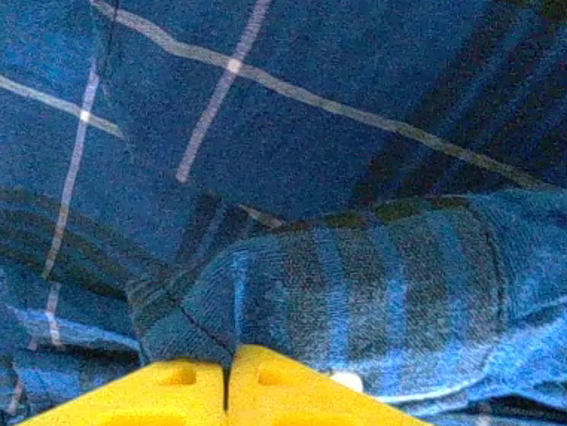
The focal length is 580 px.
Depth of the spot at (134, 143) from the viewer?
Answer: 15.8 centimeters
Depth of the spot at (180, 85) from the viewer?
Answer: 14.5 centimeters
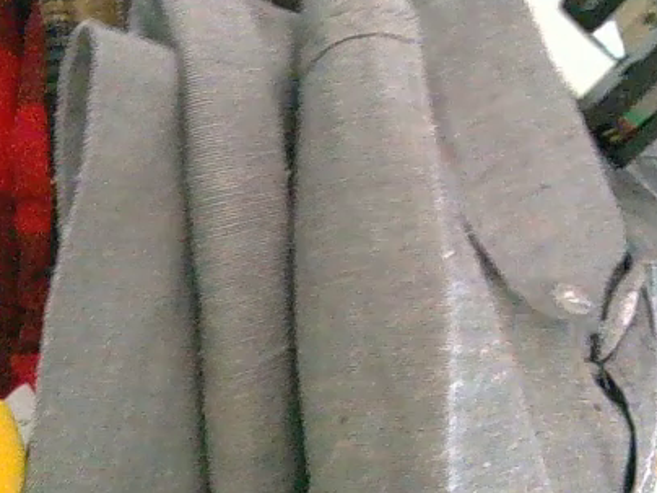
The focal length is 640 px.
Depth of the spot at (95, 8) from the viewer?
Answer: 14.0 centimeters
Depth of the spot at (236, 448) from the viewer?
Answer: 9.2 centimeters
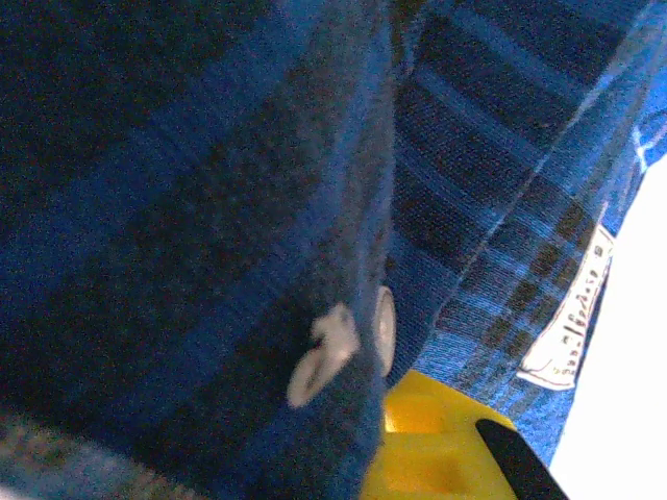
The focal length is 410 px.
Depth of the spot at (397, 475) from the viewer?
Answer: 5.5 centimeters
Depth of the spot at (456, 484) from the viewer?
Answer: 5.3 centimeters
